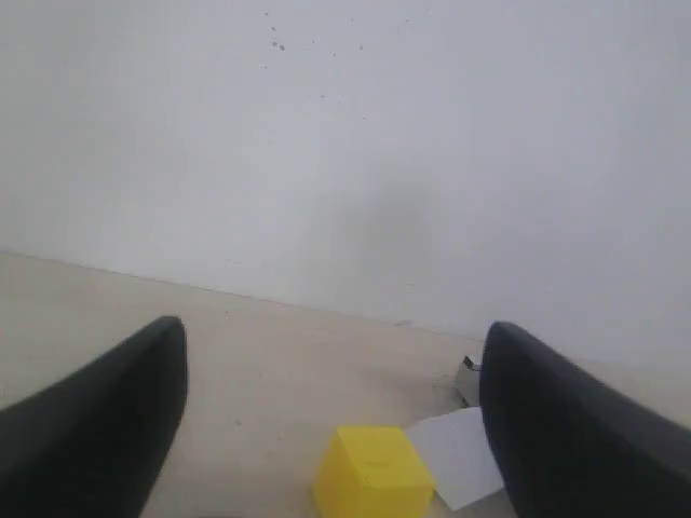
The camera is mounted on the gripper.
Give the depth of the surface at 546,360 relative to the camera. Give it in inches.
The camera is 3.9 inches from the surface at 546,360.
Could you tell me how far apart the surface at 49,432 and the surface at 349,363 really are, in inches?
Straight line: 22.5 inches.
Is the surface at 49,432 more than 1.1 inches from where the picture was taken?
yes
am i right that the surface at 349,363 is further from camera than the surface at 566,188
no
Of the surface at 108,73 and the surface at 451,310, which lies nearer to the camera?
The closer one is the surface at 108,73.
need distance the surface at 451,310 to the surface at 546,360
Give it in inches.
That's roughly 27.7 inches.
